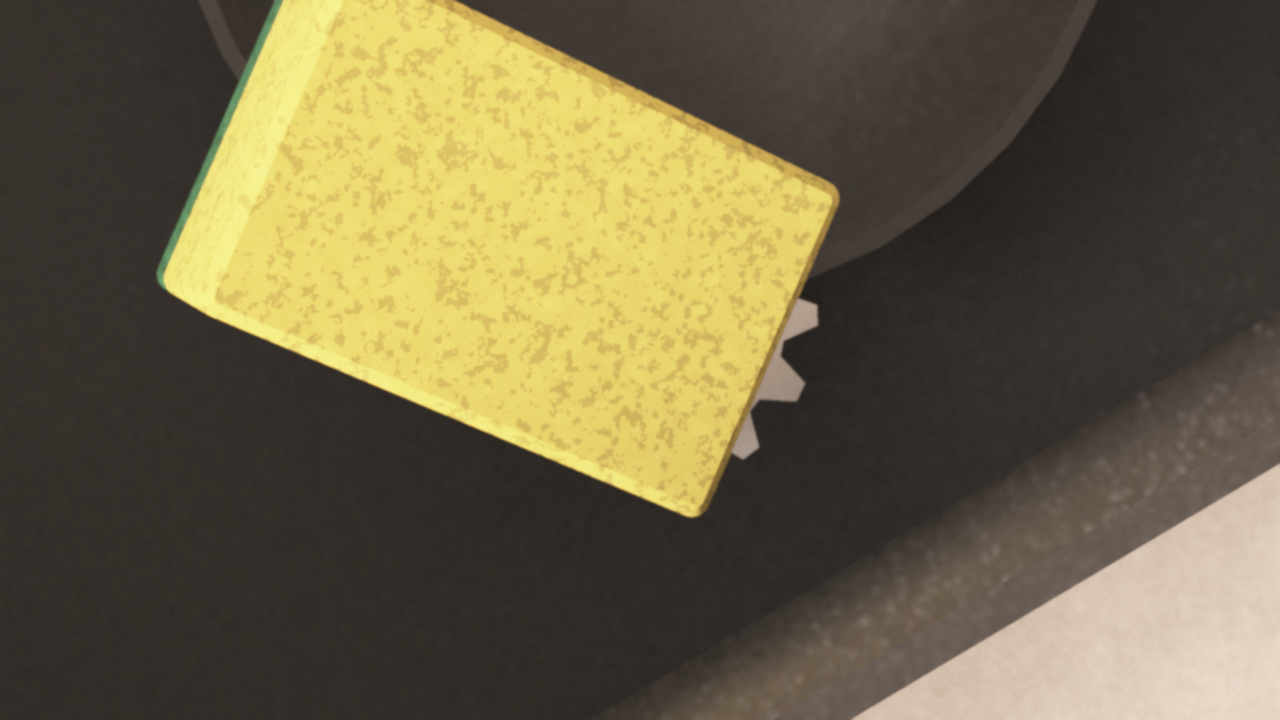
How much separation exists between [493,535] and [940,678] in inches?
3.74

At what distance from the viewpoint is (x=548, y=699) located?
52.8cm

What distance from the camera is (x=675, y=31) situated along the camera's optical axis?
1.736 ft

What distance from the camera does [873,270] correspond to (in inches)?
20.92

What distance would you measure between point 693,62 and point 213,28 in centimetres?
10.3

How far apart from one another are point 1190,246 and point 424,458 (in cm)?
16.1

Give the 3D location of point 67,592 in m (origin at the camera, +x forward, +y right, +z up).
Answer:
(0.529, -0.115, -0.047)

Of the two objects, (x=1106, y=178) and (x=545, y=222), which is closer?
(x=545, y=222)

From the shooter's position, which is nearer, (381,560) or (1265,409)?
(1265,409)

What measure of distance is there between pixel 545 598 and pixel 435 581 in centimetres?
2.2

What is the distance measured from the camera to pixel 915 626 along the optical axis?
14.61 inches

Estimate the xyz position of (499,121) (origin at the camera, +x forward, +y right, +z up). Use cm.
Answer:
(39.9, -2.1, 3.6)

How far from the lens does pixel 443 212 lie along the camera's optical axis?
39.8 centimetres

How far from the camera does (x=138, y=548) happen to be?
0.529 m

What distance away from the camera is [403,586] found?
1.736ft

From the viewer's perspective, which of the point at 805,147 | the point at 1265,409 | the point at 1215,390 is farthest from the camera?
the point at 805,147

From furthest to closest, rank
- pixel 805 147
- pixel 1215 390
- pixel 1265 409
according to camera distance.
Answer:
pixel 805 147
pixel 1215 390
pixel 1265 409

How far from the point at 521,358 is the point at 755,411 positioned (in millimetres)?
133

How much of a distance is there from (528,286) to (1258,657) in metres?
0.204

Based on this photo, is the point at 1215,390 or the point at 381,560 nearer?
the point at 1215,390

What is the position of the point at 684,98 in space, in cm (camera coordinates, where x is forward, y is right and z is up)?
(52.7, 0.9, 5.3)

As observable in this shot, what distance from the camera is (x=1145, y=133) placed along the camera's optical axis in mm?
532

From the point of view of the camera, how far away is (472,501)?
53.0cm
